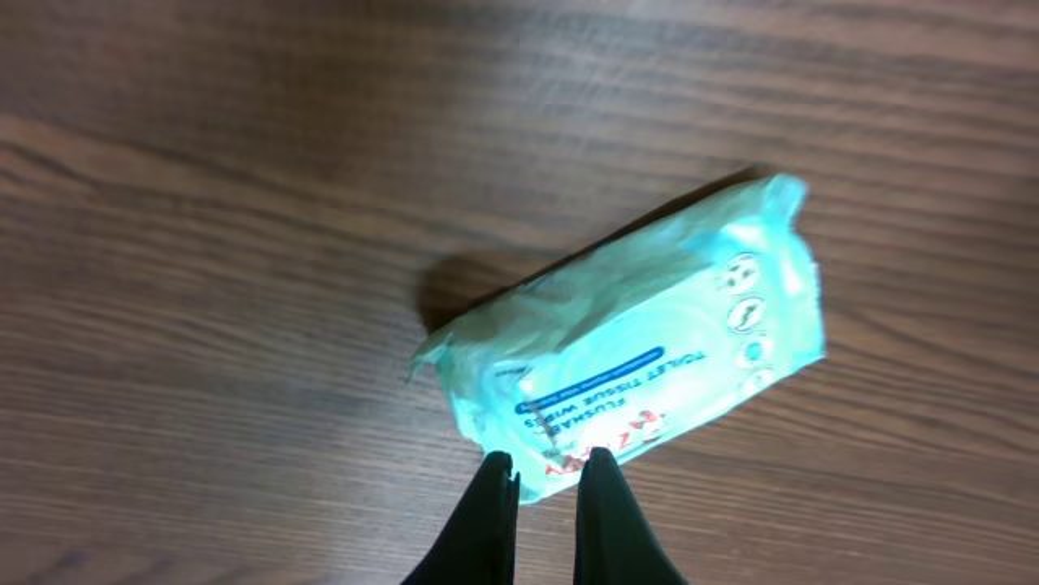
Q1. How far does the camera sit from the Kleenex tissue pack, in centimeters? Leave out the unit.
A1. 15.6

Q2. What is the length of the Kleenex tissue pack at its widest or tallest, whichever is longer, in centimeters? Leave out the unit.
A2. 12.0

Q3. Determine the physical width of the Kleenex tissue pack. I need it in centimeters. Leave out the unit.
A3. 6.5

